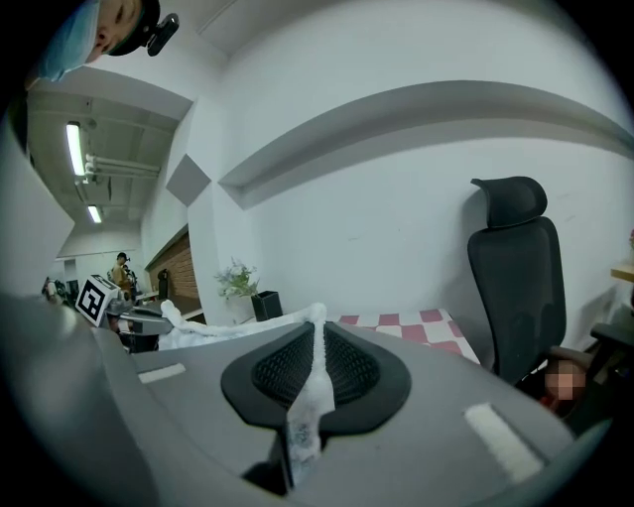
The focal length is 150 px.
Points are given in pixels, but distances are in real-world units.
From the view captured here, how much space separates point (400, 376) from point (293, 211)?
0.677m

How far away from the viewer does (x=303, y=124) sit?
16.98 inches

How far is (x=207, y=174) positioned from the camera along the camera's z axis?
62.5 cm

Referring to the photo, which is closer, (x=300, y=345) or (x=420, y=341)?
(x=300, y=345)

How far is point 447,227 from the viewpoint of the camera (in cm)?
40.3

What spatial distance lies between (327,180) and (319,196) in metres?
0.077

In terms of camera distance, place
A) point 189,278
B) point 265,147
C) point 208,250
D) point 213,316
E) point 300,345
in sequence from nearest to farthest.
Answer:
point 300,345
point 265,147
point 208,250
point 213,316
point 189,278

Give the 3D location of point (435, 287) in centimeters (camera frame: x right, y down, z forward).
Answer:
(41.4, 12.1, 43.8)

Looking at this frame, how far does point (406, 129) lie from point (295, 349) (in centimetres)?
71.0

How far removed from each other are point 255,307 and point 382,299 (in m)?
0.516

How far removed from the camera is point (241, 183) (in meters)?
0.759

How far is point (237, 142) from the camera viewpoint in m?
0.581

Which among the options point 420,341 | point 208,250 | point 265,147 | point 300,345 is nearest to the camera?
point 300,345

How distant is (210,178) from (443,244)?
107.9cm

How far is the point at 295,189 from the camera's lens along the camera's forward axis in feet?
2.119

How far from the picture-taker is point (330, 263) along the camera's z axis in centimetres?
60.5

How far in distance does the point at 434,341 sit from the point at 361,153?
654mm

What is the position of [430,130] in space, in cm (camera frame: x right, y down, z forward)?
(41.9, -45.4, 37.1)

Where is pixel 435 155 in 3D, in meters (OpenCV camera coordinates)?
(0.418, -0.346, 0.384)

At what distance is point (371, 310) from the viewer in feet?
1.788

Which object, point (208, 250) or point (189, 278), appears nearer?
point (208, 250)

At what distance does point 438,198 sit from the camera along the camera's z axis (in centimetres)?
40.6

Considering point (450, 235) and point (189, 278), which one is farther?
point (189, 278)
